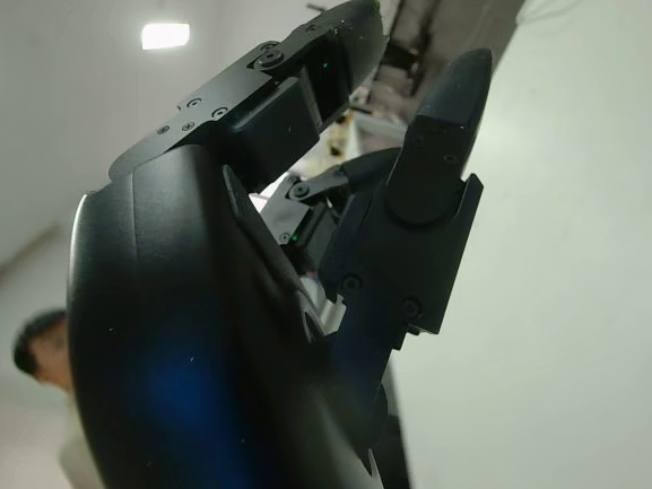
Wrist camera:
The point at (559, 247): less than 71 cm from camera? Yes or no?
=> Yes
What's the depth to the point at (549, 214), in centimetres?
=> 38.5 cm or so.
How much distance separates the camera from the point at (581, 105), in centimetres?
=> 36.8 cm.
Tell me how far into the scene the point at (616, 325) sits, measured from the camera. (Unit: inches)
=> Close to 11.1 in.
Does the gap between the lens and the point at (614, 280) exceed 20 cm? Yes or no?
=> Yes
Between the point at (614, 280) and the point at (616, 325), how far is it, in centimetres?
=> The distance is about 3.9 cm.
